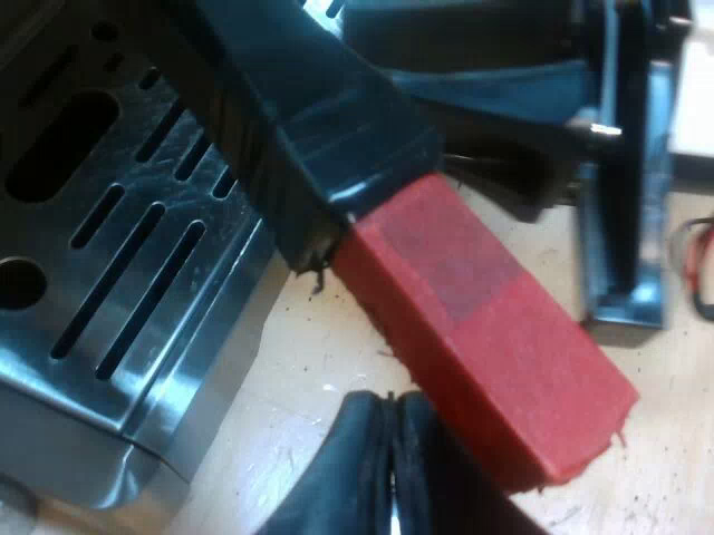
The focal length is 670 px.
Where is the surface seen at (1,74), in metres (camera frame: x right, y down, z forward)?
(-0.136, -0.079, 0.254)

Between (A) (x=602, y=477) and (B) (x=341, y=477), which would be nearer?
(B) (x=341, y=477)

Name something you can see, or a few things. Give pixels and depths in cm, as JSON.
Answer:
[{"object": "wooden table", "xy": [324, 346], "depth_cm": 29.9}]

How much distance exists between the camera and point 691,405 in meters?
0.33

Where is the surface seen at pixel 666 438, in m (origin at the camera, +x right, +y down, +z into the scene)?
(0.141, 0.072, 0.319)

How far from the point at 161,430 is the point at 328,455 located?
0.479ft

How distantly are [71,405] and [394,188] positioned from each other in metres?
0.15

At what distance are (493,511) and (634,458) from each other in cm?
26.2

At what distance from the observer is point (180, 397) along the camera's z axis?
0.23 m

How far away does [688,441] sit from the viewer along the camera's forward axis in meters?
0.32

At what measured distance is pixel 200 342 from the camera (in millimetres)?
236

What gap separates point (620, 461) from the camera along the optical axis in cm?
30.9

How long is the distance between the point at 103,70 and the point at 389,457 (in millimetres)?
229

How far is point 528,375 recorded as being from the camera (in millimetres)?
96

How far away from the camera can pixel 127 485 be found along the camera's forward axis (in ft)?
0.69

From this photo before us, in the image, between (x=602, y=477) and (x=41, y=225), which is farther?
(x=602, y=477)

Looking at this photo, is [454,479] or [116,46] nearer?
[454,479]

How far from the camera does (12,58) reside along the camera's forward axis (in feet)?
0.85
